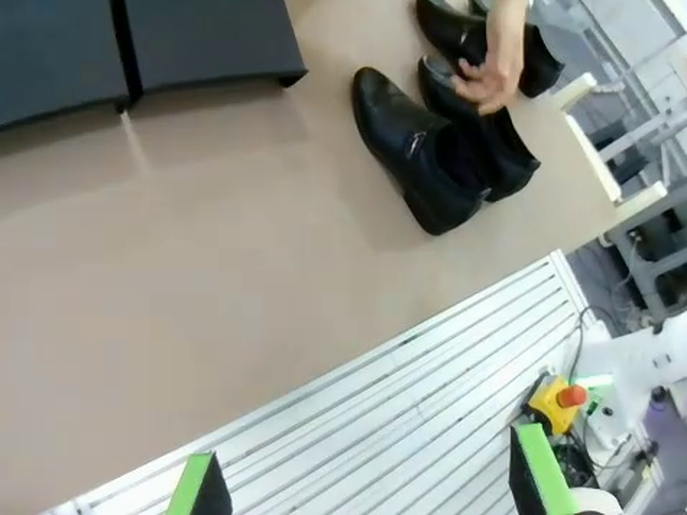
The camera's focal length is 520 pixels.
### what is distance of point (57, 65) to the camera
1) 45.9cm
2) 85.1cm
1

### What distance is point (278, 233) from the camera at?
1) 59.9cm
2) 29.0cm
1

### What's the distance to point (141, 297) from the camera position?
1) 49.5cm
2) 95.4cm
1

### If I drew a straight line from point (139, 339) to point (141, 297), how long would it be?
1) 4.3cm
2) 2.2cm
1

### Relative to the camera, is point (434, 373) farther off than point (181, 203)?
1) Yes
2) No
1

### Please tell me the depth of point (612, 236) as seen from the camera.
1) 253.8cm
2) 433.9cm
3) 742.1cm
1

